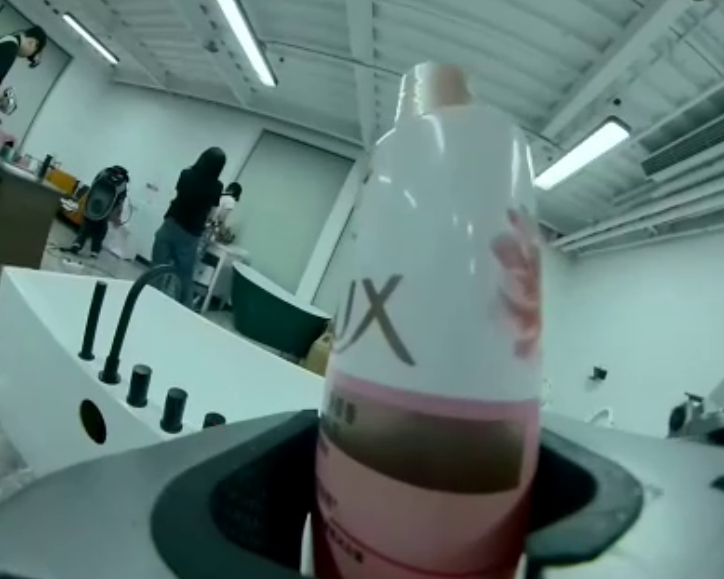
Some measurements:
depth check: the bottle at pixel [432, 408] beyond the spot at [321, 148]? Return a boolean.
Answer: False
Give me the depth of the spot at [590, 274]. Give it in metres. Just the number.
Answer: 2.96
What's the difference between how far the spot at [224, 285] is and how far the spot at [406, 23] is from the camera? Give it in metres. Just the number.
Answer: 2.02
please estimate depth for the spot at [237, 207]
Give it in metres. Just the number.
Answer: 3.96
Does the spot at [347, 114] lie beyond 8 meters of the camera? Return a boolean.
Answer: False
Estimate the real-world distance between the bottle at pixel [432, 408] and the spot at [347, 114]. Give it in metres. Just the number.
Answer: 4.03
